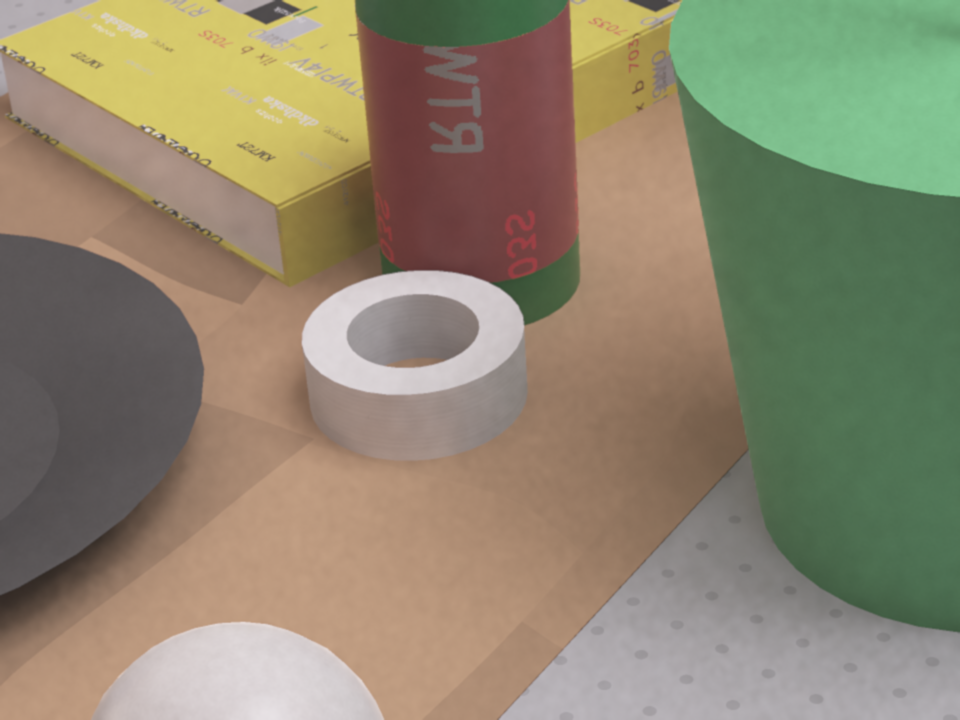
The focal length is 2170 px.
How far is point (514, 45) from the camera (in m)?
0.509
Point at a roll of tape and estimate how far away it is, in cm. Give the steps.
Position in the image: (421, 396)
Edge pixels: (306, 374), (525, 356)
Span in the image = sqrt((525 - 306)^2 + (374 - 356)^2) = 220 px
Actual span: about 5.2 cm
Distance from the camera = focal length * actual span / span in the image = 2170 * 5.2 / 220 = 51.3 cm
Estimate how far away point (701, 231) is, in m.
0.585
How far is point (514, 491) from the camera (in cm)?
49.7
